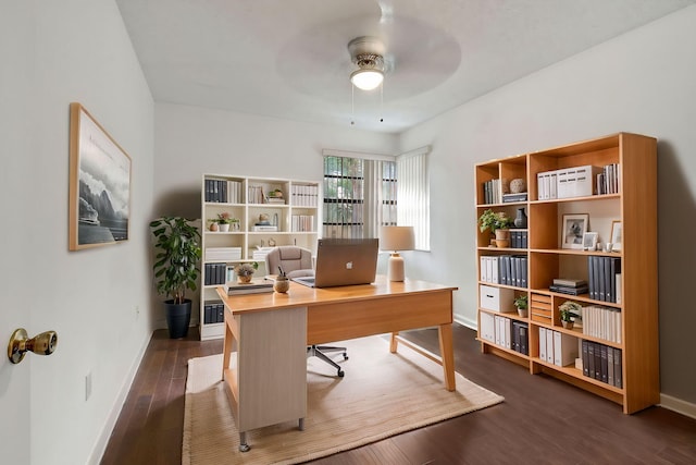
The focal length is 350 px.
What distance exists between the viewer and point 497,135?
3805 mm

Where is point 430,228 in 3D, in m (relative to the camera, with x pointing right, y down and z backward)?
(1.15, -0.06, -4.90)

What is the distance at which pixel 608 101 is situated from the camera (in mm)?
2805

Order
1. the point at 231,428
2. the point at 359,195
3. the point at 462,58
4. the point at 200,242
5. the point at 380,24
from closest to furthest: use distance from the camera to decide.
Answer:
the point at 231,428 < the point at 380,24 < the point at 462,58 < the point at 200,242 < the point at 359,195

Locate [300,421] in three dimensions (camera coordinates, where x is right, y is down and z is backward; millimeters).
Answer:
(-289, 1154, -2137)

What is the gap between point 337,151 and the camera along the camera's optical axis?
5176 millimetres

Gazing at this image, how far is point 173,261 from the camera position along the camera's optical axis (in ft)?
12.6

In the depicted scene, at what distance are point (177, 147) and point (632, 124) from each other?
4562mm

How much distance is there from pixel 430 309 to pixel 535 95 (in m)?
2.39

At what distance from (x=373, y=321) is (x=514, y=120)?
2.63 meters

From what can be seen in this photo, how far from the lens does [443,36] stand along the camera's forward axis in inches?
108

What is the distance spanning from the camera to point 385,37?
2.75 metres

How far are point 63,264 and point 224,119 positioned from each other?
345 centimetres

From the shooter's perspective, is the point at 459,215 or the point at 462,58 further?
the point at 459,215

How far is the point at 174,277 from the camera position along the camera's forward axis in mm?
3826

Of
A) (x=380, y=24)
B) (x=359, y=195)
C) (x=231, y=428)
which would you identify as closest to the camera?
(x=231, y=428)

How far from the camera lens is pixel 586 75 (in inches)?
116

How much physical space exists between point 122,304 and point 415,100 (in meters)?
3.59

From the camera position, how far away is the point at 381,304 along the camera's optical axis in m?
2.40

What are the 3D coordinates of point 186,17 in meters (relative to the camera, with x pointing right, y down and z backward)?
(-1.16, -1.54, -2.51)

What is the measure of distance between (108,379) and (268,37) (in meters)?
2.66

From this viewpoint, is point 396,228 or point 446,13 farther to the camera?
point 396,228

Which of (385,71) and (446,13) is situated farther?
(385,71)
